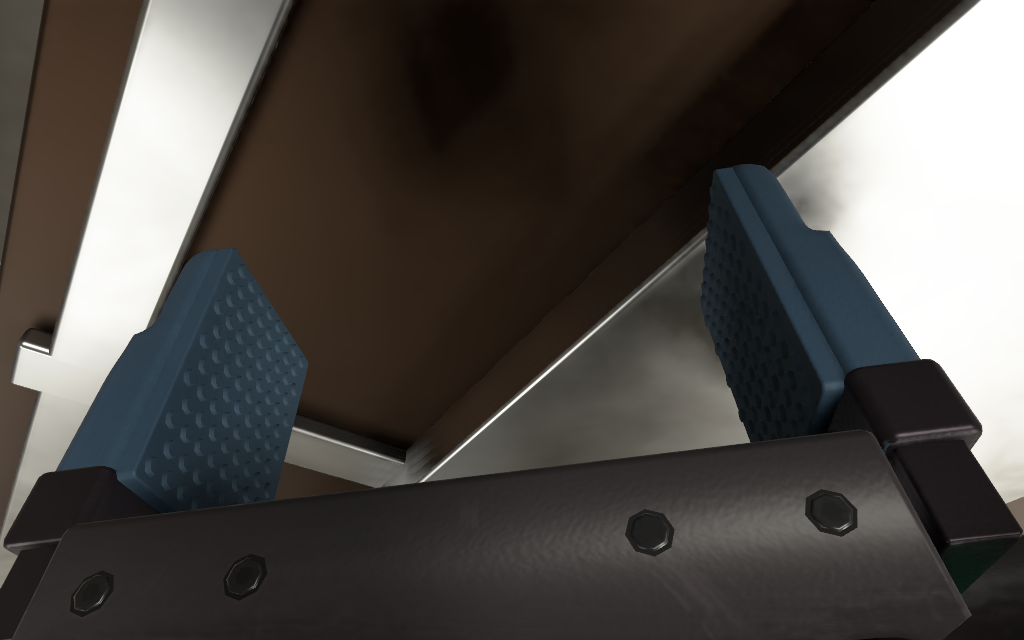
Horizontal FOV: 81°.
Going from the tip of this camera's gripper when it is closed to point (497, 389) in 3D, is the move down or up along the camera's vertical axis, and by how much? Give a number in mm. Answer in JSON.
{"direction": "down", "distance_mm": 32}

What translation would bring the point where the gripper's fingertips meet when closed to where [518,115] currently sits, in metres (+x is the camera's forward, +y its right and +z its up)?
(0.012, 0.008, 0.040)

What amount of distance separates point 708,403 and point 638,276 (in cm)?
6.0

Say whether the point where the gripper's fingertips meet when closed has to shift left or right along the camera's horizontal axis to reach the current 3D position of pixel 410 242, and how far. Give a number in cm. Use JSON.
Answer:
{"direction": "left", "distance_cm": 2.2}

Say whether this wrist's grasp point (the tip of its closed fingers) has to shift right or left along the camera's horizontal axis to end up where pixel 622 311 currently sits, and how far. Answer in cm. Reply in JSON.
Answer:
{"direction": "right", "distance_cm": 3.6}

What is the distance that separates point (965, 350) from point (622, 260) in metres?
0.11

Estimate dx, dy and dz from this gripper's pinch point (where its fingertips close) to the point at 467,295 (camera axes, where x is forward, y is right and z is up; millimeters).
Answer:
(53, -8, -2)

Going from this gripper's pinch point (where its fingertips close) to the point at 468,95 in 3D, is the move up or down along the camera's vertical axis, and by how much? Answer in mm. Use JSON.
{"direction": "up", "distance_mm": 43}

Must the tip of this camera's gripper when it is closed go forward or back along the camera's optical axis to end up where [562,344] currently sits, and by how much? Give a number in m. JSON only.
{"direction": "forward", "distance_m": 0.045}

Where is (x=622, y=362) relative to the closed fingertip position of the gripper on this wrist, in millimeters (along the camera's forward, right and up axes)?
(45, 39, -22)

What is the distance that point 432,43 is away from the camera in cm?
13.0

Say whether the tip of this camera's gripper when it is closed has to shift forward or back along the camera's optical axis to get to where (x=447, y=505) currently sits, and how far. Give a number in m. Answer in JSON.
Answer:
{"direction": "back", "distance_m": 0.065}

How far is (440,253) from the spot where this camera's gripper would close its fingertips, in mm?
45

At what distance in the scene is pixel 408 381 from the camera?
0.21 metres

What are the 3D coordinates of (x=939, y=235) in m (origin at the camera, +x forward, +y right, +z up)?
(0.147, 0.105, 0.021)

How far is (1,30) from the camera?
2.992 ft

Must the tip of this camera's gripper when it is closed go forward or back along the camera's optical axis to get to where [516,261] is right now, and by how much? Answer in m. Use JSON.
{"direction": "forward", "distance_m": 0.044}

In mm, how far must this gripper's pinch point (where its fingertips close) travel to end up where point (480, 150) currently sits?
38

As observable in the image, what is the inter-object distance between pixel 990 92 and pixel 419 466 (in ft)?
0.64

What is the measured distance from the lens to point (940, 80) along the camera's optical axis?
11.8 cm
